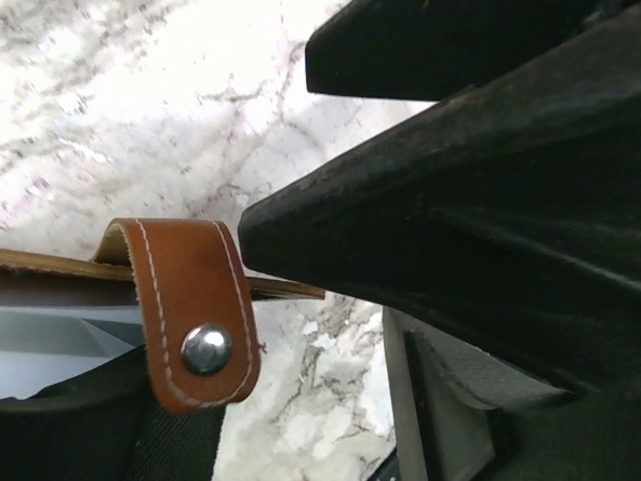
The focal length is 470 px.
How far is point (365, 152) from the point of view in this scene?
0.06 m

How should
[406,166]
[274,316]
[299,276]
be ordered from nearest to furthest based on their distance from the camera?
1. [406,166]
2. [299,276]
3. [274,316]

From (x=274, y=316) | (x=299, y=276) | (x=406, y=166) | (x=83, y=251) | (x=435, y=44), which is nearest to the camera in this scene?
(x=406, y=166)

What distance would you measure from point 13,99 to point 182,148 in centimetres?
5.9

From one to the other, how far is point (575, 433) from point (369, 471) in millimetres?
222

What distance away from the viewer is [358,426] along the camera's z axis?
0.765 ft

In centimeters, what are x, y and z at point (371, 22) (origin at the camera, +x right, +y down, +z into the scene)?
(1.2, -5.0, 10.8)

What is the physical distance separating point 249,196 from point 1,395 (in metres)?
0.12

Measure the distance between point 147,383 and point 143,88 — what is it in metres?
0.14

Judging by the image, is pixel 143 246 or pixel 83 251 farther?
pixel 83 251

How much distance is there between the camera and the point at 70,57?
0.577 ft

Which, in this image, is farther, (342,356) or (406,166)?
(342,356)

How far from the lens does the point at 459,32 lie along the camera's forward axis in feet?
0.35

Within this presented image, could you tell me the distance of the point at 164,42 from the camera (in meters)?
0.19

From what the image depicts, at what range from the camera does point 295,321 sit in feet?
0.72

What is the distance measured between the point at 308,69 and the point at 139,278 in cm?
6.8

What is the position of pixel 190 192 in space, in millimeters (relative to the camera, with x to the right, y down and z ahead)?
(-54, -20, 196)

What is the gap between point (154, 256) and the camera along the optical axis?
0.09 metres

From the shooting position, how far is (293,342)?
21.7cm

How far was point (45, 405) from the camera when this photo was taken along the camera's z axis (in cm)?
5.3

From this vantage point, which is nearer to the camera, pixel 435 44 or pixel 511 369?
pixel 511 369

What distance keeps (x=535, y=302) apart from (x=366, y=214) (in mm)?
30

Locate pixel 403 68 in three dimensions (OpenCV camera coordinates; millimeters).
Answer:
(21, -42, 115)
